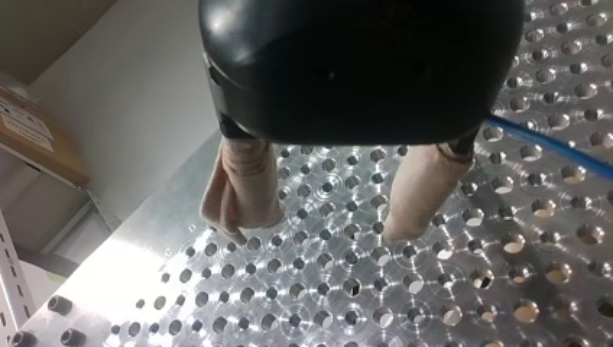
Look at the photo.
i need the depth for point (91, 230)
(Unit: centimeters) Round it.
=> Approximately 138 cm
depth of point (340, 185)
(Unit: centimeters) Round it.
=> Approximately 24 cm
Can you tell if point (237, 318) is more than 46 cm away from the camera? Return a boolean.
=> False
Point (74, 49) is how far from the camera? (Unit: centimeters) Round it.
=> Approximately 204 cm
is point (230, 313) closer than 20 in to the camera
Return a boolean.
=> True
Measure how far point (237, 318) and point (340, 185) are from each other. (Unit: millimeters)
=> Approximately 87 mm
